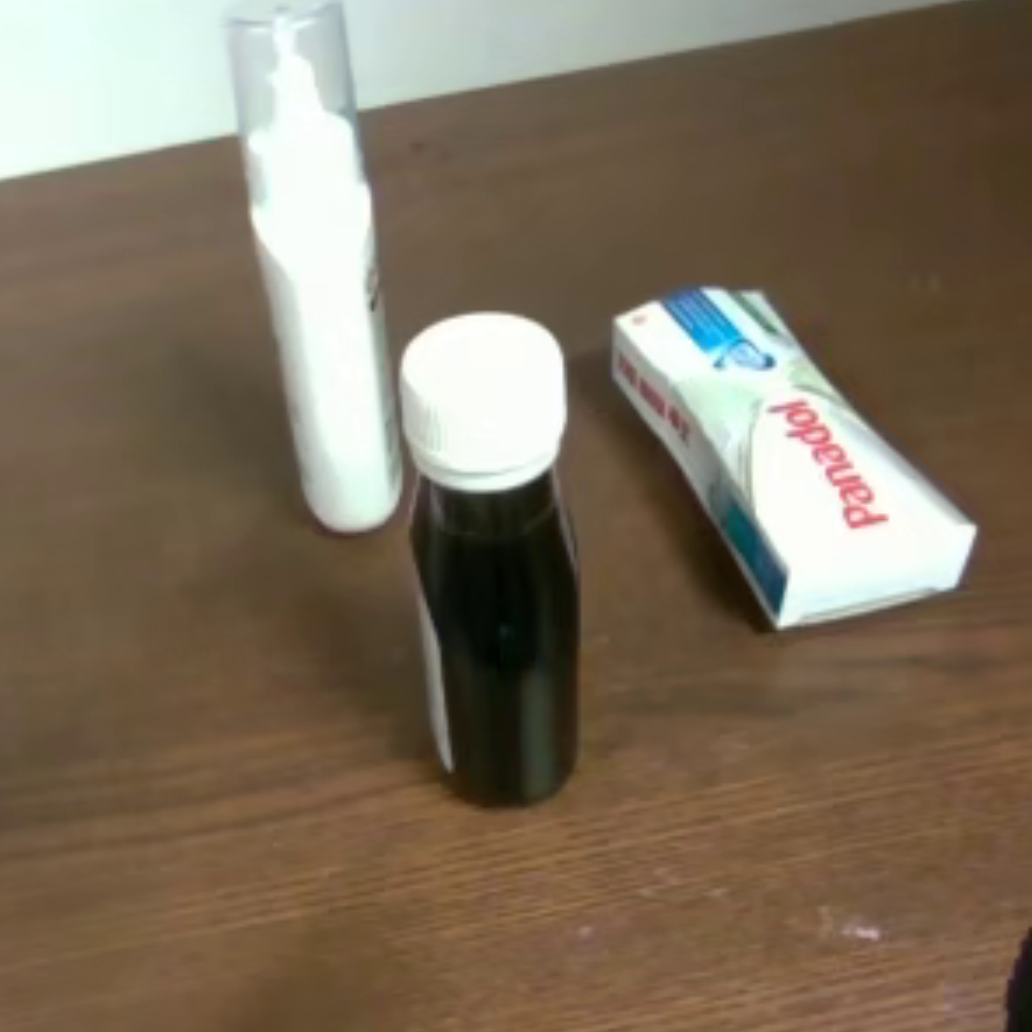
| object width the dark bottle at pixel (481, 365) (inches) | 1.2 |
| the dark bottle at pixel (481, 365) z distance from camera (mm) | 206 |
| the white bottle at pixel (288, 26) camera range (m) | 0.267 |
